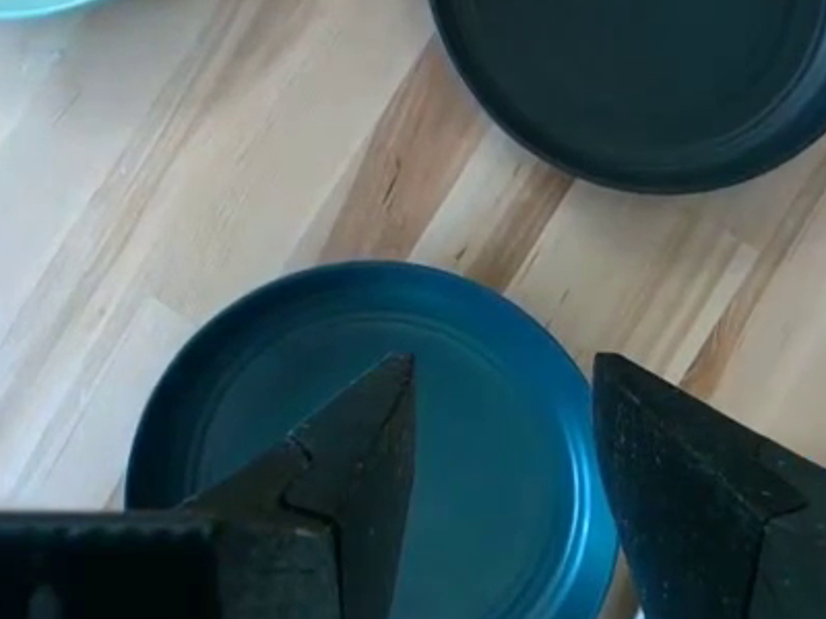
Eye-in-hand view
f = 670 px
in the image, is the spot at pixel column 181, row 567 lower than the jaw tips Yes.
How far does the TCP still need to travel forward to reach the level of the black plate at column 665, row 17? That'd be 21.8 centimeters.
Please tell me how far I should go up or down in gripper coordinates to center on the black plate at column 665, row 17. You'd move 5.9 centimeters up.
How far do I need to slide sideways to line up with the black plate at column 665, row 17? 8.3 centimeters to the right, roughly.
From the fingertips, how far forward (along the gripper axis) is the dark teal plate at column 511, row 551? Something like 13.0 centimeters.
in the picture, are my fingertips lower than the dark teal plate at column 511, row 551 No.
